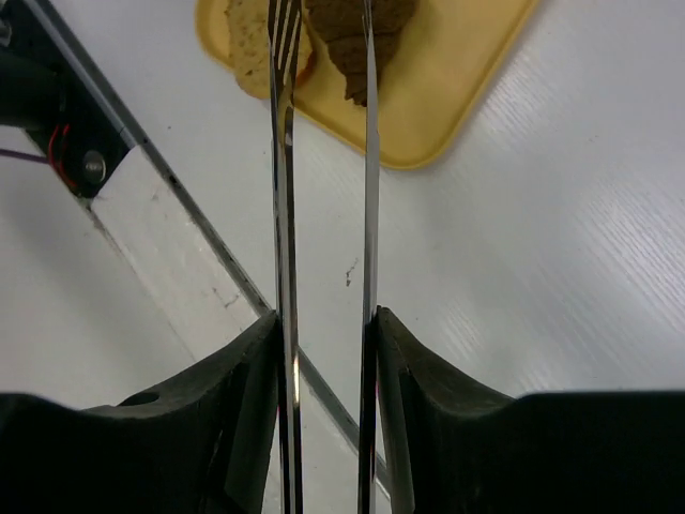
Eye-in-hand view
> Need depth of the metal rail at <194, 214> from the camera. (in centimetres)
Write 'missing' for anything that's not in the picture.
36.4 centimetres.
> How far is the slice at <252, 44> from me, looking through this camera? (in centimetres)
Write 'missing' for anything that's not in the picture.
29.0 centimetres.
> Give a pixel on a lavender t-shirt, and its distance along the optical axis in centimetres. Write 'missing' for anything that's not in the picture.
missing
